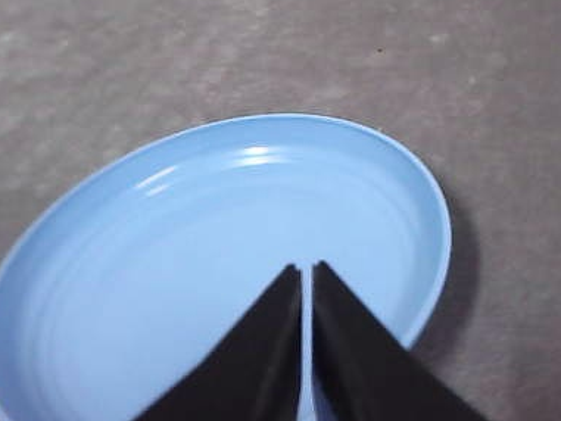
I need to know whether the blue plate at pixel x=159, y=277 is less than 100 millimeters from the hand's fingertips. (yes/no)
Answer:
No.
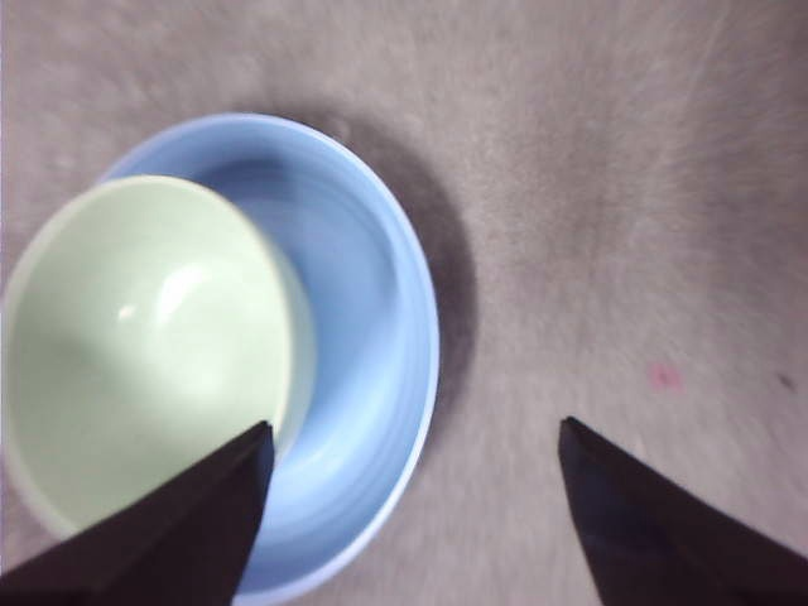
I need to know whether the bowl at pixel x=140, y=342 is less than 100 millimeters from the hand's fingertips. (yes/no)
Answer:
No.
